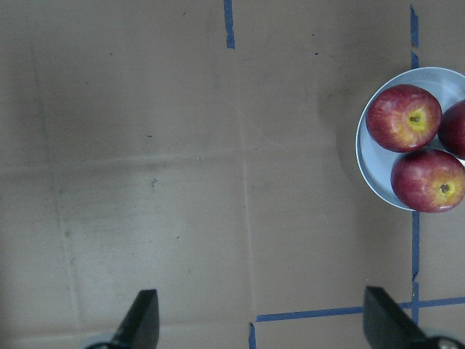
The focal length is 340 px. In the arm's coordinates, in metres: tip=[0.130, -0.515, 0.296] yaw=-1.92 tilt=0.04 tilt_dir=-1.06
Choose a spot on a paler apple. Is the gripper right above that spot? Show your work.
Paler apple: at (404, 114)
Where the gripper would land: (239, 202)
Offset right in the picture ≈ 0.181 m
Offset up in the picture ≈ 0.105 m
Picture right, in the arm's axes = (cos(yaw), sin(yaw)) = (cos(-1.92), sin(-1.92)) = (-0.342, -0.940)
Picture up, in the arm's axes = (-sin(yaw), cos(yaw)) = (0.940, -0.342)
Move = offset right * picture right + offset up * picture up = 0.181 * (-0.342, -0.940) + 0.105 * (0.940, -0.342) = (0.037, -0.206) m
Goal = tip + move = (0.130, -0.515) + (0.037, -0.206) = (0.167, -0.721) m
Distance to move = sqrt(0.037^2 + (-0.206)^2) = 0.209 m
Lined up (within 0.02 m)? 0.209 >= 0.02, so no
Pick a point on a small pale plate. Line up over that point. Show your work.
Small pale plate: at (445, 83)
Where the gripper would land: (239, 202)
Offset right in the picture ≈ 0.264 m
Offset up in the picture ≈ 0.148 m
Picture right, in the arm's axes = (cos(yaw), sin(yaw)) = (cos(-1.92), sin(-1.92)) = (-0.342, -0.940)
Picture up, in the arm's axes = (-sin(yaw), cos(yaw)) = (0.940, -0.342)
Move = offset right * picture right + offset up * picture up = 0.264 * (-0.342, -0.940) + 0.148 * (0.940, -0.342) = (0.049, -0.299) m
Goal = tip + move = (0.130, -0.515) + (0.049, -0.299) = (0.179, -0.814) m
Distance to move = sqrt(0.049^2 + (-0.299)^2) = 0.303 m
Lined up before moving (within 0.02 m)? 0.303 >= 0.02, so no
